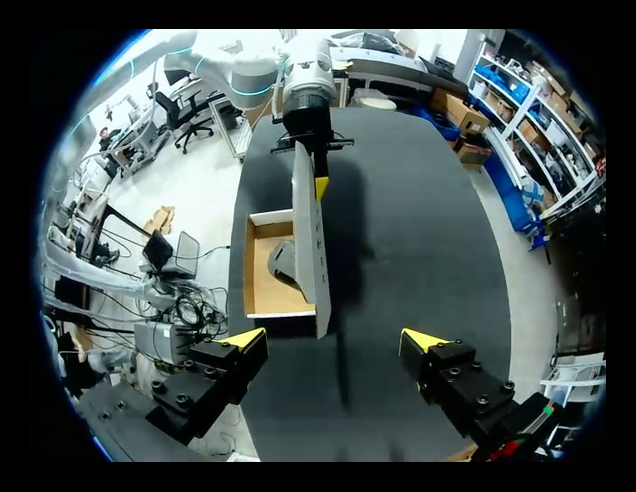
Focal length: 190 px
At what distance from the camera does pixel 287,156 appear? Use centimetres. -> 45 cm
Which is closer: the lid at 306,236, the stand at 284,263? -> the lid
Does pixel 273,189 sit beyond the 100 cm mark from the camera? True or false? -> false
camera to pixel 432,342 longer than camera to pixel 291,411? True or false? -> false
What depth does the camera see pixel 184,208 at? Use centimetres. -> 127 cm
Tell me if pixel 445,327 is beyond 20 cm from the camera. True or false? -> true
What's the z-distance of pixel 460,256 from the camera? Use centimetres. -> 38 cm
